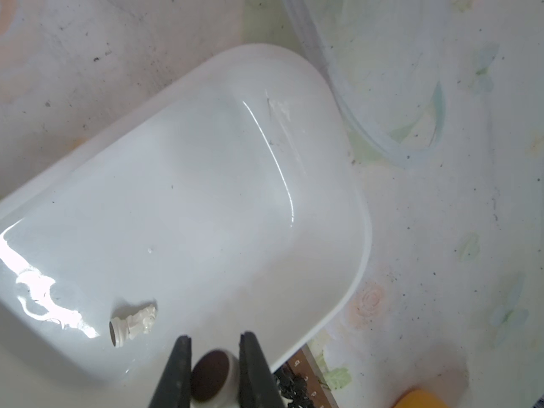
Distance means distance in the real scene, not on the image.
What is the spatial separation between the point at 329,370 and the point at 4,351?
0.979ft

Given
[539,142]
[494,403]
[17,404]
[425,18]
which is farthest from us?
[494,403]

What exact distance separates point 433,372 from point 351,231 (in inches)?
14.21

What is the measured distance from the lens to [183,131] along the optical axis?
0.174 meters

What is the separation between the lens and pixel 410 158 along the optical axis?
299mm

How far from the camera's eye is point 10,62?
12.0 cm

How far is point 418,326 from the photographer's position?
0.397m

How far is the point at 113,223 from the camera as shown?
6.60 inches

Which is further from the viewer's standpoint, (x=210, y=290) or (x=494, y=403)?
(x=494, y=403)

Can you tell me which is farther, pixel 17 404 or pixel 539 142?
pixel 539 142

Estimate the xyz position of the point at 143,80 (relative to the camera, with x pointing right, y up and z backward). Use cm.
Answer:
(-7.7, 6.9, -15.6)

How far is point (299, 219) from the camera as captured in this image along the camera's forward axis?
23.5 cm

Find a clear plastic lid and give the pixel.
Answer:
[384, 56]

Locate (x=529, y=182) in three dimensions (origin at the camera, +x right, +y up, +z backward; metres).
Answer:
(0.312, 0.027, -0.426)

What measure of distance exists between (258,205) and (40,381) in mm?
186

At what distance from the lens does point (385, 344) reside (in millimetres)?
373

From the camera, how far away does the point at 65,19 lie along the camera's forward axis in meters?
0.128

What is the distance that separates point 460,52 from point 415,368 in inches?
13.95
